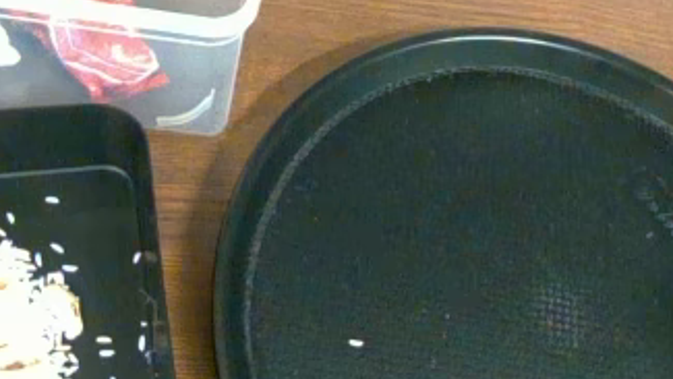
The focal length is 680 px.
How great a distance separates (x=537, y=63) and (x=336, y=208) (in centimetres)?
17.1

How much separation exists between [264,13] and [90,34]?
0.15m

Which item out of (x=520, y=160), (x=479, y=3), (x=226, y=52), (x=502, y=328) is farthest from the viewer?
(x=479, y=3)

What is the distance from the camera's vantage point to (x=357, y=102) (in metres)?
0.40

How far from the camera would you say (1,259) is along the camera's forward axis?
1.035 ft

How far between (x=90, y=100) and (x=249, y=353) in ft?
0.49

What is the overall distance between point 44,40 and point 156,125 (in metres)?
0.08

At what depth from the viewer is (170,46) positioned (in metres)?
0.30

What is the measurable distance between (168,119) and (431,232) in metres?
0.15

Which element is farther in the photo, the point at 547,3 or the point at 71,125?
the point at 547,3

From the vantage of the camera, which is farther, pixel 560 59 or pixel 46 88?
pixel 560 59

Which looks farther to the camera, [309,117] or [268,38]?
[268,38]

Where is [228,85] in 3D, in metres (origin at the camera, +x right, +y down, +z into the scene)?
(-0.052, -0.050, 0.332)

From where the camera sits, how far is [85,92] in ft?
1.10

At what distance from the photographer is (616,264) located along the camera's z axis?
376 mm

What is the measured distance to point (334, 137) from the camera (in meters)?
0.39

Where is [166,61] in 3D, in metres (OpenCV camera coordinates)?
(-0.077, -0.058, 0.312)

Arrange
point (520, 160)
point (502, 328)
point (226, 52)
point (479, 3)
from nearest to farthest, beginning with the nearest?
point (226, 52)
point (502, 328)
point (520, 160)
point (479, 3)

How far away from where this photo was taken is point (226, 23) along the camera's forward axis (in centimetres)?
28.9

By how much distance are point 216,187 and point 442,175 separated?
0.417 ft

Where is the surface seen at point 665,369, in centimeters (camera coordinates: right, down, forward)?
(17.5, 9.6, 34.7)

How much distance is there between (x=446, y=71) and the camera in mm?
421

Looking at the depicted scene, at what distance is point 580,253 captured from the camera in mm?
375
